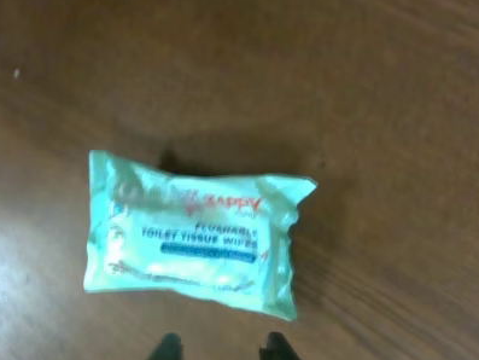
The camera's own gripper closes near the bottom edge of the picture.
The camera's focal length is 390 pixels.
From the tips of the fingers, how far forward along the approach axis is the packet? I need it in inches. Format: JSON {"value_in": 4.1}
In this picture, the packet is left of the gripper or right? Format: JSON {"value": "left"}
